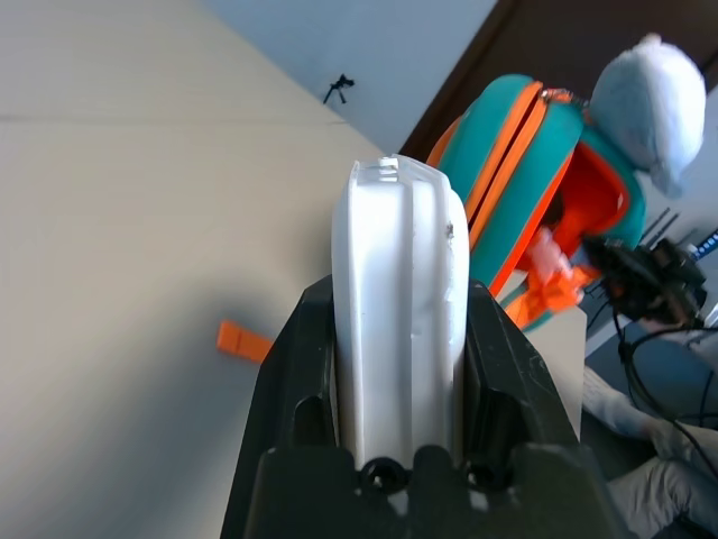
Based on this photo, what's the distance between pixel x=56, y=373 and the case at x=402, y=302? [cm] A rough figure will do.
~23 centimeters
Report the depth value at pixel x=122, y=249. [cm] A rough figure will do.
~32 centimeters
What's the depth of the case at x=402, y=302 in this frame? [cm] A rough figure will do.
~9 centimeters
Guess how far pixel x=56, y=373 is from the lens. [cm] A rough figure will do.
~23 centimeters
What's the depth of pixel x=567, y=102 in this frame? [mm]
~322 millimeters
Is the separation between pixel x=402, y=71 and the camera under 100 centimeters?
No
